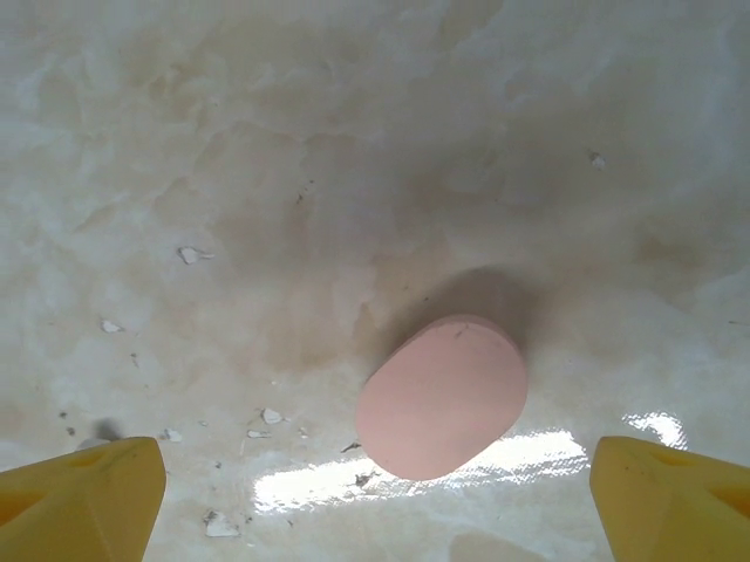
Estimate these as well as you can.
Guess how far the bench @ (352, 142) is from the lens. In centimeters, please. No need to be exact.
Roughly 17 centimeters.
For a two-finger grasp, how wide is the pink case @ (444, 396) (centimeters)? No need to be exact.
It measures about 4 centimeters.
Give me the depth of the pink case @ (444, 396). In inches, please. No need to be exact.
The depth is 6 inches.
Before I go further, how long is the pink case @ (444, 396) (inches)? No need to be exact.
Around 2 inches, longest side.
